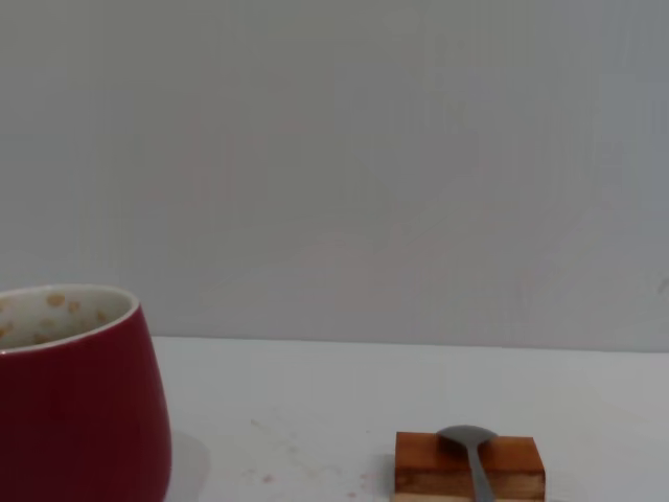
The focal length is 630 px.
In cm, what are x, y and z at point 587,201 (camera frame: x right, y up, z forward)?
(15.5, 3.2, 40.1)

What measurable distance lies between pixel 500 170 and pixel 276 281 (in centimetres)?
16.7

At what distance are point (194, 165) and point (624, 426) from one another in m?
0.30

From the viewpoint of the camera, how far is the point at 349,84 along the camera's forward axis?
0.40 m

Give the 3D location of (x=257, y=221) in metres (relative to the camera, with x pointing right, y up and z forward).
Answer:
(-0.057, 0.021, 0.429)

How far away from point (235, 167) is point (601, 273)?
9.79 inches

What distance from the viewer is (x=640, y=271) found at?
410mm

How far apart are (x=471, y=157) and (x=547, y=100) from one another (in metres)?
0.06

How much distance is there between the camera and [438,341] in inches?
17.31

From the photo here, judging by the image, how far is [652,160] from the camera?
0.39 m

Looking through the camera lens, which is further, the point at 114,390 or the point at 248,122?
the point at 248,122

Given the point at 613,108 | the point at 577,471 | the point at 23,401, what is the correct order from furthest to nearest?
the point at 613,108 → the point at 577,471 → the point at 23,401

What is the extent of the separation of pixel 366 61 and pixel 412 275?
5.60 inches

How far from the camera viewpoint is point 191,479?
0.29 metres

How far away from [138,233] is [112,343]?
0.24 m

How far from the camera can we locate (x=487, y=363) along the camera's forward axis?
41.0cm

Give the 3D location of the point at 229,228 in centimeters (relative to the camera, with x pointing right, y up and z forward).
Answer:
(-7.7, 1.6, 43.3)

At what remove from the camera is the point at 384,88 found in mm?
394

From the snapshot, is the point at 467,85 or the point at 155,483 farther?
the point at 467,85

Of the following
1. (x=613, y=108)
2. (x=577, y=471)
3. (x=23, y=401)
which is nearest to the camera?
(x=23, y=401)

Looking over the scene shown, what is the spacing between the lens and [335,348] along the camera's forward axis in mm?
438

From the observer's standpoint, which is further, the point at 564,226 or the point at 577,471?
the point at 564,226

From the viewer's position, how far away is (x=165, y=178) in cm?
42.8
